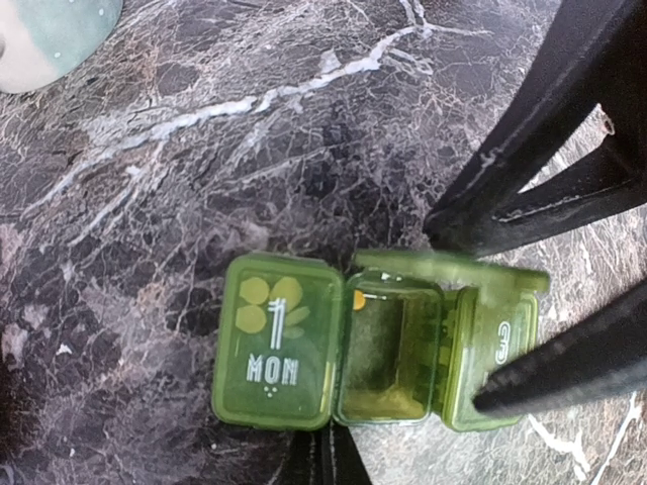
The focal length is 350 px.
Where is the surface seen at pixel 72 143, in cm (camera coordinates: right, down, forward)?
(-8.7, -3.6, 10.0)

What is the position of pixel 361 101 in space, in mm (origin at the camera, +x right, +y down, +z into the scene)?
(17, -53, 122)

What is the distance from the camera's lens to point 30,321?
8.6cm

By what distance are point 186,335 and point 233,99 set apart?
0.265ft

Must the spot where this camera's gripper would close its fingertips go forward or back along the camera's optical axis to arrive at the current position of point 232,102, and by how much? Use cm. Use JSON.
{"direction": "forward", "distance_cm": 2.1}

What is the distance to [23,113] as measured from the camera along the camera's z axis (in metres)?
0.098

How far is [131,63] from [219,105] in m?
0.044

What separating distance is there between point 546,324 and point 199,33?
0.603ft

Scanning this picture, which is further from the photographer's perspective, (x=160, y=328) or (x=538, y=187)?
(x=160, y=328)

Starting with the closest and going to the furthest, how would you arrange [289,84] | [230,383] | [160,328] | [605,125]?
[230,383]
[160,328]
[289,84]
[605,125]

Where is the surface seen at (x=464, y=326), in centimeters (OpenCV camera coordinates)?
(3.8, 2.1, 8.0)

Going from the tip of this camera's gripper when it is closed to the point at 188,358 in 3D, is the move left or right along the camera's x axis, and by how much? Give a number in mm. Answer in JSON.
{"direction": "left", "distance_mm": 40}

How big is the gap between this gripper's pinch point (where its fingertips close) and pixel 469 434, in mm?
57

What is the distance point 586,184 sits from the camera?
69 millimetres

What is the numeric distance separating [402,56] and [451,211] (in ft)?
0.318

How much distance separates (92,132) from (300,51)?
8.5 centimetres

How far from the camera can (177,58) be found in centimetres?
11.3

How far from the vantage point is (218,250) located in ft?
0.336

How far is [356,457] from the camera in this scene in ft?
0.223

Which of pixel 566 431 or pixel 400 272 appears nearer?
pixel 400 272

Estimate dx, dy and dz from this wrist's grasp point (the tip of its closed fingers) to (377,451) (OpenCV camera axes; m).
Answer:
(0.018, 0.013, 0.006)

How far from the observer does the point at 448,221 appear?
7.1 centimetres

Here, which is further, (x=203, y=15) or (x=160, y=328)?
(x=203, y=15)

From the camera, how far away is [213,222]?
10.4cm

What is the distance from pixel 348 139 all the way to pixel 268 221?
0.134 ft

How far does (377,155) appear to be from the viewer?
118 mm

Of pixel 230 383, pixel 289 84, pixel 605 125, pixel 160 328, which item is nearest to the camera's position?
pixel 230 383
